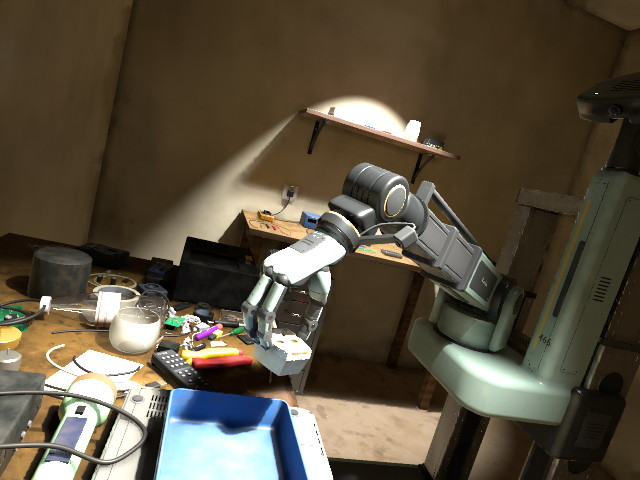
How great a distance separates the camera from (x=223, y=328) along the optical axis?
968 millimetres

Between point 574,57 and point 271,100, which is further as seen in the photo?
point 574,57

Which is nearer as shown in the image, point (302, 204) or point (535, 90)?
point (302, 204)

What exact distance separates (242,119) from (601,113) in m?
1.80

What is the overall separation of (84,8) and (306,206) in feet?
4.60

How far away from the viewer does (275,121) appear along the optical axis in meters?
2.39

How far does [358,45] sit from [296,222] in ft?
3.37

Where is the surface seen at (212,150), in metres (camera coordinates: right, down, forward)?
(-0.576, -0.479, 2.350)

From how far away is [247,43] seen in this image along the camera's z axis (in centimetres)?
227.3

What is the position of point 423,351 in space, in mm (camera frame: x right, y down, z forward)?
(257, 277, 1091)

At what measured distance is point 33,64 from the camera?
120.5 centimetres

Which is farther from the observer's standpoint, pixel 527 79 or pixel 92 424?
pixel 527 79

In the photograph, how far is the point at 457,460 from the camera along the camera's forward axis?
1.37 m

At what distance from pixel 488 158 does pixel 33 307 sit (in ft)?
8.42

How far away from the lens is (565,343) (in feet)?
3.01

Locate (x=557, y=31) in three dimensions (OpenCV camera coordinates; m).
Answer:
(1.437, -1.261, 2.654)

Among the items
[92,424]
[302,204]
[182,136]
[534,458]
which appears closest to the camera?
[92,424]

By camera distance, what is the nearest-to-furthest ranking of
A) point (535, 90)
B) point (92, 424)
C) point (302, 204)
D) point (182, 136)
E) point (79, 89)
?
point (92, 424) → point (79, 89) → point (182, 136) → point (302, 204) → point (535, 90)

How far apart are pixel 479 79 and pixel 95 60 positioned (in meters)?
2.05

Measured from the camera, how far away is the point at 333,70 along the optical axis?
240.2cm

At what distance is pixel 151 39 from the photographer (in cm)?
216.8

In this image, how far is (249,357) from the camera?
0.84m

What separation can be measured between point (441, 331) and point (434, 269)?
0.34m
